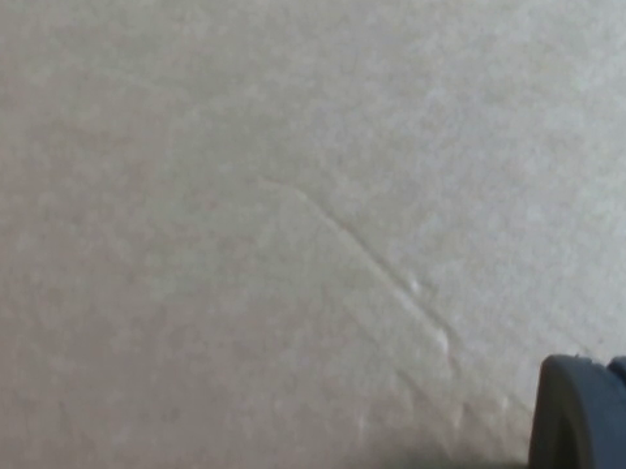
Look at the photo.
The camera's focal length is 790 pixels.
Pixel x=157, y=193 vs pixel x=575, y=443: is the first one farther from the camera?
yes
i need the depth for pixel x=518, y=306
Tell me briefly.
That's 13.1 centimeters.
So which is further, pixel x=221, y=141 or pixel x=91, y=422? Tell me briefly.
Pixel x=221, y=141 is further.
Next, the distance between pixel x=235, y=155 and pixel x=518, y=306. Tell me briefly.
Just about 5.5 centimeters.
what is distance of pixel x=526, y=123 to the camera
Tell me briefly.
I'd estimate 15.1 centimeters.
